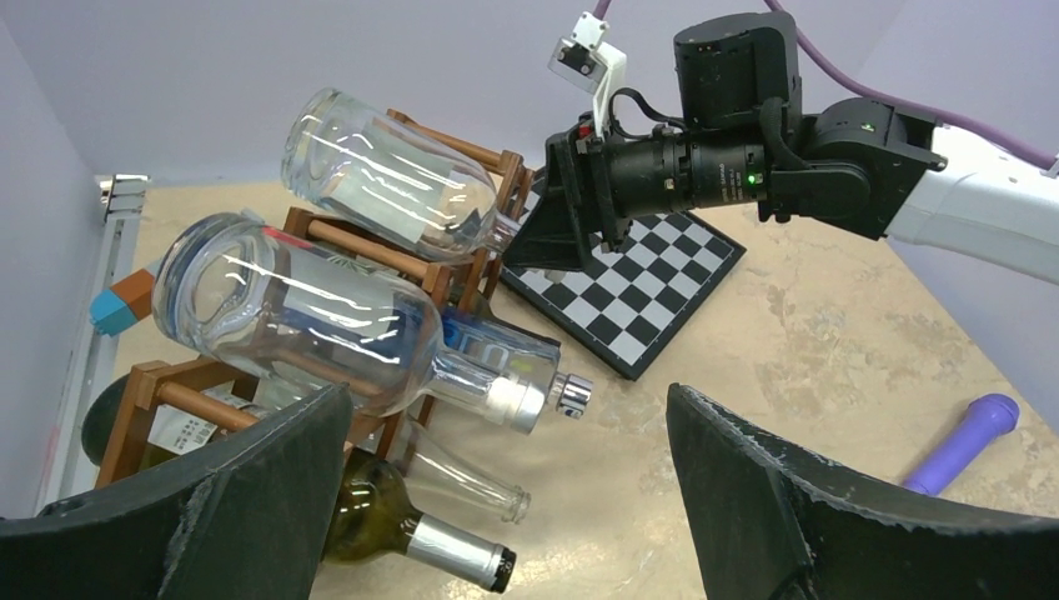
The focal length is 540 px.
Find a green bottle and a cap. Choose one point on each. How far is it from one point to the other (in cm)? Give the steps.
Green bottle: at (380, 525), depth ≈ 33.9 cm
Cap: at (575, 386), depth ≈ 43.8 cm
Difference in the image plane ≈ 15.0 cm
Depth difference = 43.8 - 33.9 = 9.9 cm
Distance = √(difference in the image plane² + depth difference²) = √(15.0² + 9.9²) = 18.0 cm
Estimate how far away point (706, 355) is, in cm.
68.7
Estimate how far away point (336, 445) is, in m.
0.134
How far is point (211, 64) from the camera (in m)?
0.633
